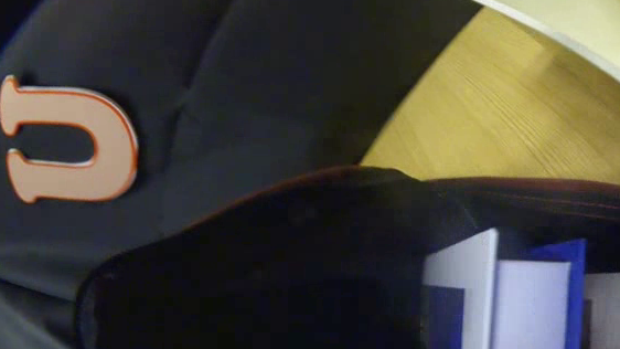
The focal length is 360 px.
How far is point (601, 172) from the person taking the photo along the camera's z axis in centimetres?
20.2

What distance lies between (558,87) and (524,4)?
0.153 meters

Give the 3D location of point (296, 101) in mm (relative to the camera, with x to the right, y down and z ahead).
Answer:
(-26, -113, 482)

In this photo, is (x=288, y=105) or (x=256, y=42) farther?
(x=288, y=105)

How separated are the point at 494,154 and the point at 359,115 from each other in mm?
245

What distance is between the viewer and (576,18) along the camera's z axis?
172 millimetres

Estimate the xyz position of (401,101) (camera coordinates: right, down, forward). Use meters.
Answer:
(0.132, -0.131, 0.530)

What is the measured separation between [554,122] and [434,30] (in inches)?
9.94

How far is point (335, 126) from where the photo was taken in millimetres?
533

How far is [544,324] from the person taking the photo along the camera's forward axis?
0.237 ft

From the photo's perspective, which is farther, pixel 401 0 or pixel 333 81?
pixel 333 81

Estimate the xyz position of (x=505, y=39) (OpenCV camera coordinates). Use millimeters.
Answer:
(219, -209, 372)

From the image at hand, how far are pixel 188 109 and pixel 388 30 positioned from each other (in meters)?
0.278

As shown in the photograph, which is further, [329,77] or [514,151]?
[329,77]

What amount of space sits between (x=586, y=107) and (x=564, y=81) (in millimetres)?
50

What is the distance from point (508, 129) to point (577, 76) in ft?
0.320

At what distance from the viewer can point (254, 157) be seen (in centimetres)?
54.4

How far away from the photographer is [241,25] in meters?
0.382

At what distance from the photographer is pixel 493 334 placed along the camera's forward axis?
0.073 m

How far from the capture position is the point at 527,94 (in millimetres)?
308

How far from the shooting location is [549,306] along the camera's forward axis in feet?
0.241

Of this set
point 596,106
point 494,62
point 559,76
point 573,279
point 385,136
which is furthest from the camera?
point 385,136

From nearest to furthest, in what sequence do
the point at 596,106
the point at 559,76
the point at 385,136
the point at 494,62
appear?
the point at 596,106
the point at 559,76
the point at 494,62
the point at 385,136
